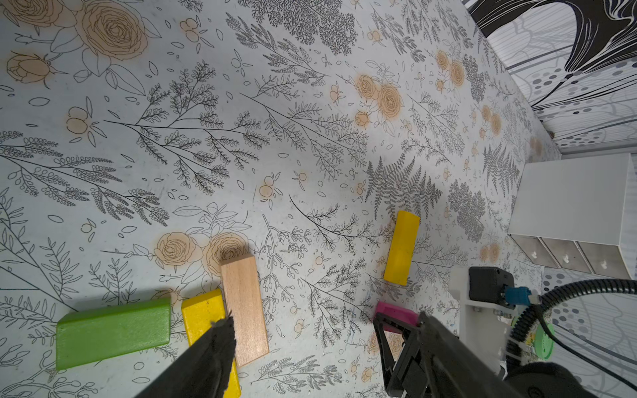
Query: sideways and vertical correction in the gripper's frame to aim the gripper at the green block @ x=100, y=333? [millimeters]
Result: 154 mm to the left / 60 mm down
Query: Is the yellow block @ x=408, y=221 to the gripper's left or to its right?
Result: right
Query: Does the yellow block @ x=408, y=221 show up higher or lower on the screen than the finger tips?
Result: higher
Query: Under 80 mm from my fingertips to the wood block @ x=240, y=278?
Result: no
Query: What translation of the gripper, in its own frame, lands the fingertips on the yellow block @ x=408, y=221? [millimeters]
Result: 117 mm to the right / 73 mm down / 196 mm forward
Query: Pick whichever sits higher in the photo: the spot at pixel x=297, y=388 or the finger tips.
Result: the finger tips
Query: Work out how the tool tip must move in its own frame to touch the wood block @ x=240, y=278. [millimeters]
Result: 73 mm to the left / 60 mm down / 87 mm forward
